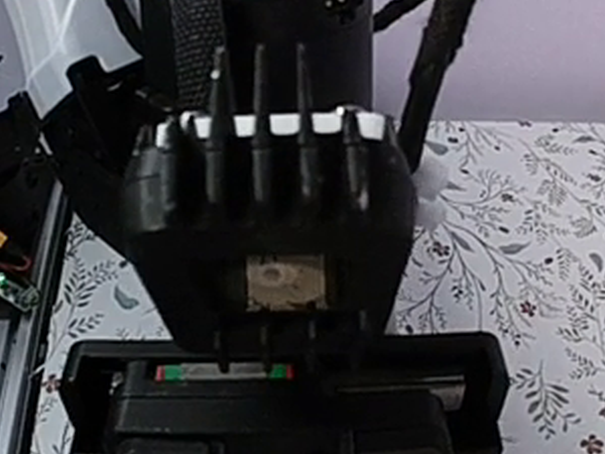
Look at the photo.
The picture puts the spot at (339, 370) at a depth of 144 mm.
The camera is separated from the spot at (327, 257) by 83 mm.
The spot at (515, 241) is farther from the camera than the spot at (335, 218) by 509 mm.
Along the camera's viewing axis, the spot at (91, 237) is 558 mm out.
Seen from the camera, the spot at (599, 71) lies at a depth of 775 mm.
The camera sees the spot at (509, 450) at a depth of 430 mm.
